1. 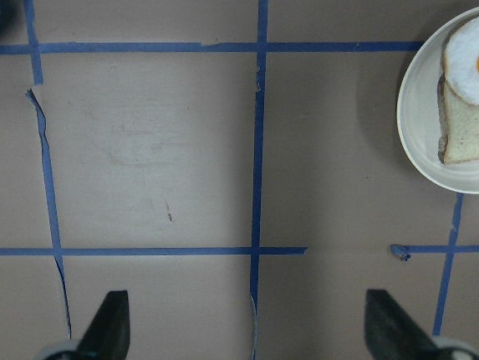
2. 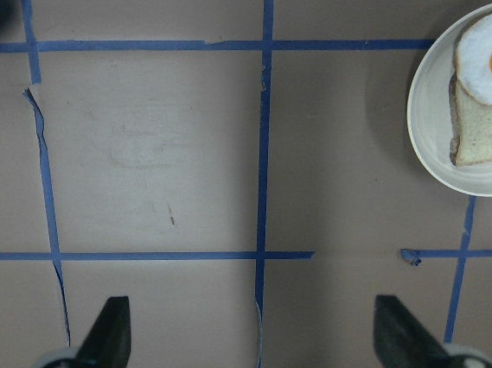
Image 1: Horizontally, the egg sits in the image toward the right.
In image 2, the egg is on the right.
